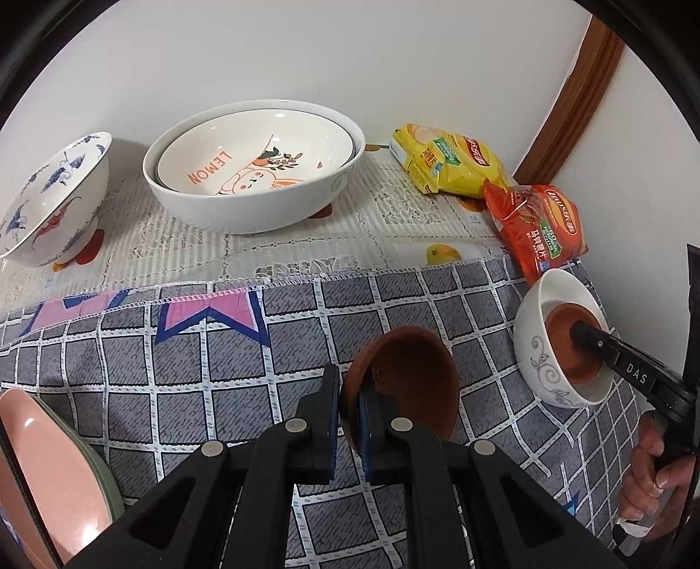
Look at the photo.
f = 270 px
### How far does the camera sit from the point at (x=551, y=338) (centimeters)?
17.6 cm

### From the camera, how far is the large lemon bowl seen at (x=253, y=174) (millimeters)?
238 mm

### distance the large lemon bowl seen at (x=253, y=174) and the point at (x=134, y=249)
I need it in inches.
5.5 in

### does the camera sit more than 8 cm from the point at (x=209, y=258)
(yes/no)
Yes

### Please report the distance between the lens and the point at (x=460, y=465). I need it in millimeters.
62 mm

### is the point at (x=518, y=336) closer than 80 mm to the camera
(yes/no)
No

